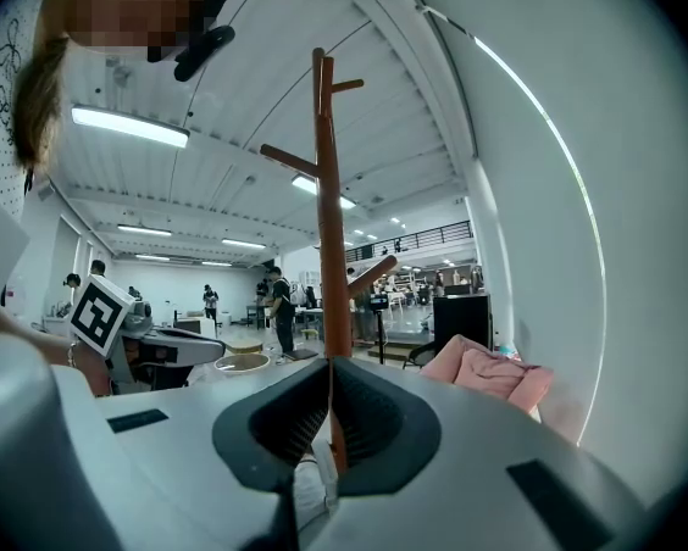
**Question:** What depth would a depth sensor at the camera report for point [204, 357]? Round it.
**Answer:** It's roughly 16 centimetres from the lens.

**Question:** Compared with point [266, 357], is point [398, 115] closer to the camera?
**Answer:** Yep.

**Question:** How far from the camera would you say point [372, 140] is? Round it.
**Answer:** Depth: 170 centimetres.

